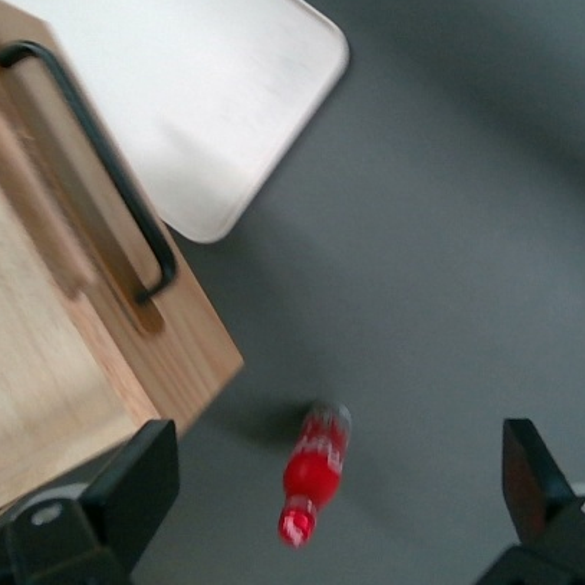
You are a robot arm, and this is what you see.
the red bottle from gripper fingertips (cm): 36.6
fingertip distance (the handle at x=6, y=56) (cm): 29.0
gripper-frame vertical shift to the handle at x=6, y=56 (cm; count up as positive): 13.5
